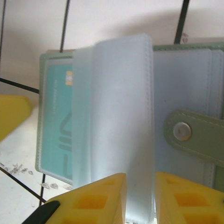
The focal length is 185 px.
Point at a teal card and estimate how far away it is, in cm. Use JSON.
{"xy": [55, 126], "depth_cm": 14.6}
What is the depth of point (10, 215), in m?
0.205
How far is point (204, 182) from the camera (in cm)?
9.9
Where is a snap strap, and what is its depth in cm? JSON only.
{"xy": [206, 137], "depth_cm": 9.7}
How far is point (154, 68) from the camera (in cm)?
11.5
